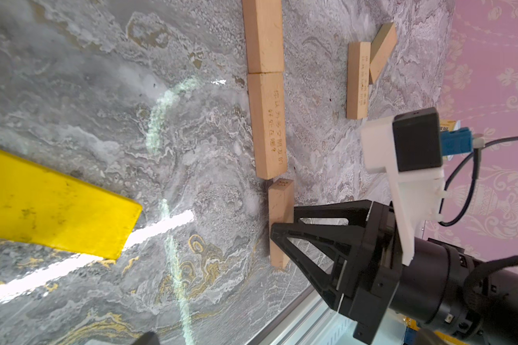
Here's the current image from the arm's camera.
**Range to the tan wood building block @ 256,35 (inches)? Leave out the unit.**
6.9

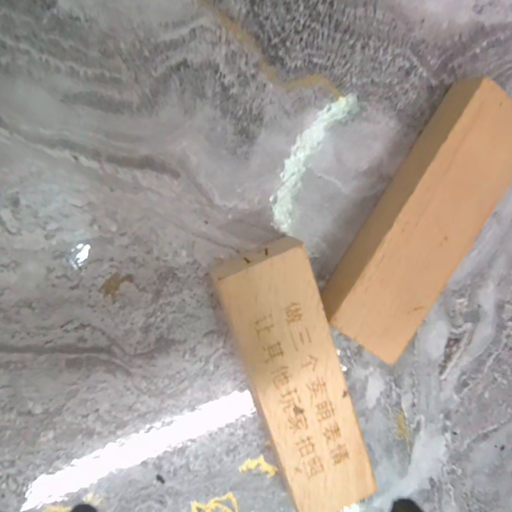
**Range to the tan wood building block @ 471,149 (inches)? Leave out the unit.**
5.0

